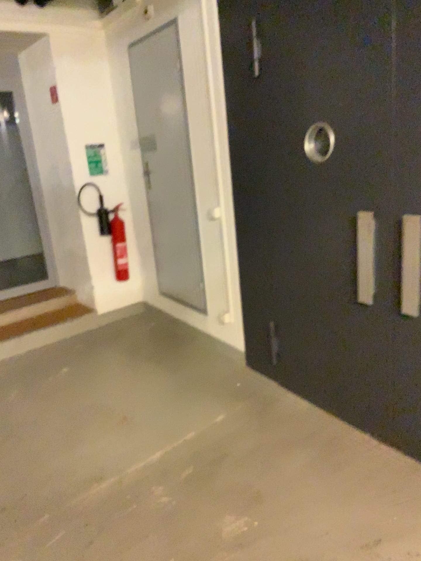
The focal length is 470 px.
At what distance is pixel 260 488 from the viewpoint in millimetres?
2236

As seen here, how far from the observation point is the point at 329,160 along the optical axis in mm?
2371

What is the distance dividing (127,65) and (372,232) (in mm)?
2819

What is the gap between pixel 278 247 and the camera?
2.86 meters

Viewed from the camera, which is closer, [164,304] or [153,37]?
[153,37]

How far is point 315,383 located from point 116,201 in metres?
2.69

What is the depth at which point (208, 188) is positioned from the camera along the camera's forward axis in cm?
334

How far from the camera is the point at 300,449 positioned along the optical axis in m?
2.50

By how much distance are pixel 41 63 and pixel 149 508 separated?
3.78 metres

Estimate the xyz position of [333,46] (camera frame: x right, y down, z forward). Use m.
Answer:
(0.57, -1.06, 2.19)

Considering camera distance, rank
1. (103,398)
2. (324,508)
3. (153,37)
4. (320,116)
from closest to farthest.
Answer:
(324,508) < (320,116) < (103,398) < (153,37)

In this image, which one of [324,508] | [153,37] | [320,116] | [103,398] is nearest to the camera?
[324,508]

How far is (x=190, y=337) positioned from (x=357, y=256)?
2002mm

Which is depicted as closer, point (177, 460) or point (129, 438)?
point (177, 460)

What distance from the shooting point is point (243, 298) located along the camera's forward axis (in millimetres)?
3309

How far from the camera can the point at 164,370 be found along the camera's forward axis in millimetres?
3557

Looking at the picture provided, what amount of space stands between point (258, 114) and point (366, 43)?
0.80 metres

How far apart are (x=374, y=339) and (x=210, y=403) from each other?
1.17m

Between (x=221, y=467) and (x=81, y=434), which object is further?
(x=81, y=434)

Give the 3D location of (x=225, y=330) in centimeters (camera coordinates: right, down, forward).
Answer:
(13, 44, 366)

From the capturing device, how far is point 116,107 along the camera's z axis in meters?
4.36

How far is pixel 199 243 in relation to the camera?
11.8ft

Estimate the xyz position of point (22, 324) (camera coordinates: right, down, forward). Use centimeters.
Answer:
(-173, 46, 435)
